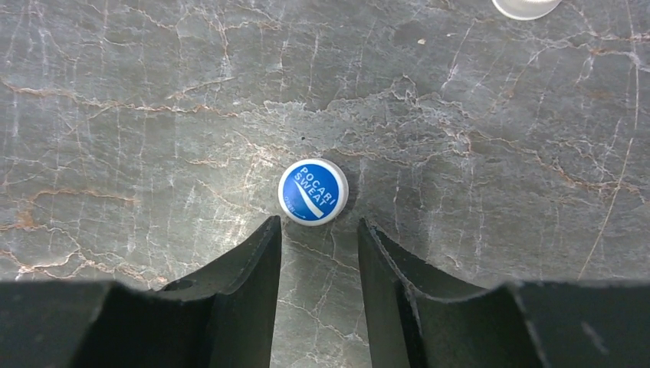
> How wide is the blue-topped cap from the gripper's point of view?
1) 1.0 cm
2) 5.3 cm
3) 1.8 cm
4) 3.0 cm
4)
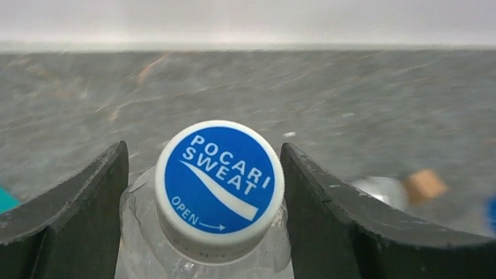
> How wide is the cap at column 218, row 172 from the gripper's point of view?
1) 3.4 cm
2) 5.6 cm
1)
